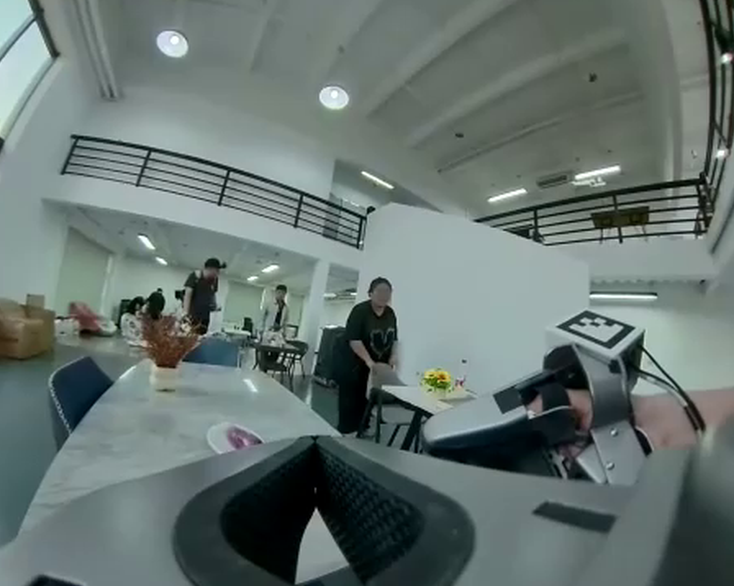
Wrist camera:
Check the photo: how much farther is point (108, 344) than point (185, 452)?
about 3.05 metres
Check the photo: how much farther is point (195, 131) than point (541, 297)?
about 1.01 metres
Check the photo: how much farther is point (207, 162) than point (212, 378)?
about 2.84 metres
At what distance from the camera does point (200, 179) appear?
about 3.68 metres
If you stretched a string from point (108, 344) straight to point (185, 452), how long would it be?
about 5.93 metres
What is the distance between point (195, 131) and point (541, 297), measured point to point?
about 6.04 metres
